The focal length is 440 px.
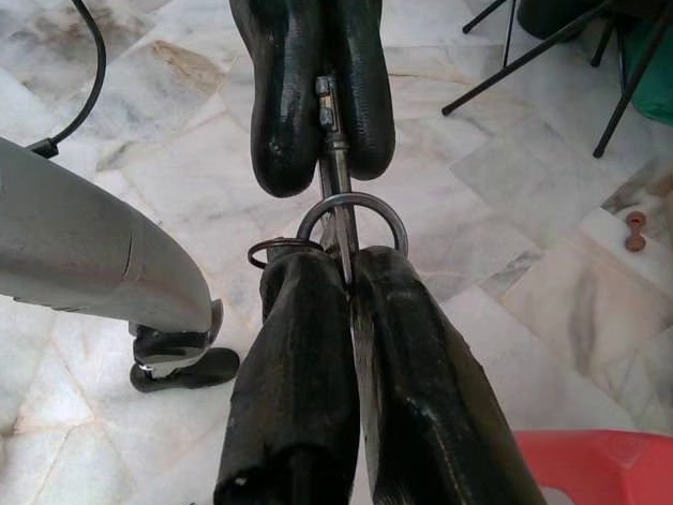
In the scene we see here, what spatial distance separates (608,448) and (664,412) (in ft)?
2.06

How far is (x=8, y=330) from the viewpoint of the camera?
0.83m

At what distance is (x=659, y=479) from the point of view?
0.38 meters

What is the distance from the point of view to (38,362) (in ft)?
2.63

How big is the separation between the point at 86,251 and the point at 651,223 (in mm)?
1214

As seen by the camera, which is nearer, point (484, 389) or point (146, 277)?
point (484, 389)

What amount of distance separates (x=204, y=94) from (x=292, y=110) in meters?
1.19

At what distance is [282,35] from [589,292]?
103.7 centimetres

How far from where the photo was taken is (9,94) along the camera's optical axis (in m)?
1.13

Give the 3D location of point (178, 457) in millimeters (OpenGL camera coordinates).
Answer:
(-269, -348, -733)

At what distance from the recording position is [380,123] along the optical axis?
0.10 meters

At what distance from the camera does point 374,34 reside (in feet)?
0.36

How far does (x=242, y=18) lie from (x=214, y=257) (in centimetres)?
84.4

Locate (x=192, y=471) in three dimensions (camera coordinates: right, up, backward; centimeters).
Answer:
(-24.2, -36.7, -72.5)

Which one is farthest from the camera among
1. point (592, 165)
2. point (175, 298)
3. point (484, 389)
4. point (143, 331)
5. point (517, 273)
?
point (592, 165)

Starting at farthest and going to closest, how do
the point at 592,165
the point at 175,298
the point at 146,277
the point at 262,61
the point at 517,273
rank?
the point at 592,165
the point at 517,273
the point at 175,298
the point at 146,277
the point at 262,61

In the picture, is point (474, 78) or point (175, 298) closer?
point (175, 298)

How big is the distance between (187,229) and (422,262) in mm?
525

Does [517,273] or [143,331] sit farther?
[517,273]

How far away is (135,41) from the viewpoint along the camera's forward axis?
126.3cm

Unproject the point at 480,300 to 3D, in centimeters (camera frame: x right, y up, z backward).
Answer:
(30.7, -10.3, -92.5)

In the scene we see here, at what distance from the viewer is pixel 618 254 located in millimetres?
1005

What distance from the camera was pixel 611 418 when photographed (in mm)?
840
